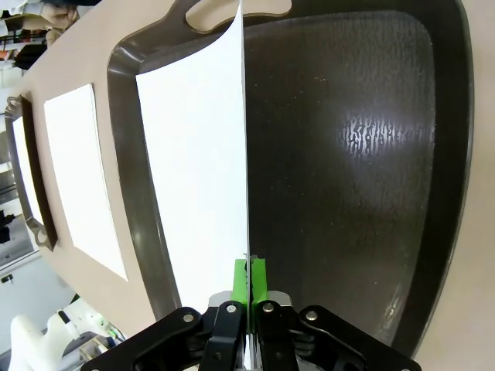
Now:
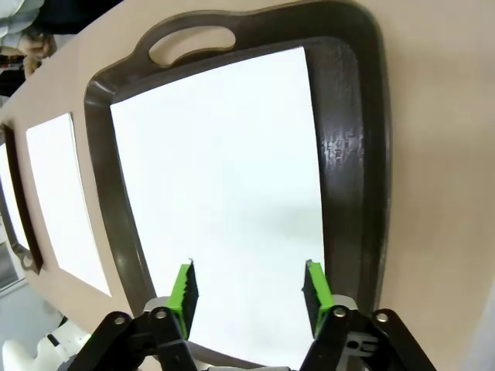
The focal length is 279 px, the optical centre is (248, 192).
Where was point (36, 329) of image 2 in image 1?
[47, 303]
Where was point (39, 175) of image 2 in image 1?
[57, 149]
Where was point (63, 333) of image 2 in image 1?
[75, 310]
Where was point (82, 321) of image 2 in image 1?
[97, 303]
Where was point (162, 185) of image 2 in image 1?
[193, 167]
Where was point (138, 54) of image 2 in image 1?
[172, 17]
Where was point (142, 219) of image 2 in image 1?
[167, 203]
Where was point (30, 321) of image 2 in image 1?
[43, 294]
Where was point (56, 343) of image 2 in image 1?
[67, 320]
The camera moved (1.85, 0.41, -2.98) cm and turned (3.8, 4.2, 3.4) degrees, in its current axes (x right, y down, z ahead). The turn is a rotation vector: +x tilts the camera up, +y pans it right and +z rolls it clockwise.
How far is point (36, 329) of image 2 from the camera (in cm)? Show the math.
Match in image 1: (47, 303)
Lens distortion: too large to triangulate
Depth by eye ~ 295.4 cm
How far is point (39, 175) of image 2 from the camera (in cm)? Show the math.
Match in image 1: (57, 149)
Lens distortion: too large to triangulate
Depth by eye ~ 42.5 cm
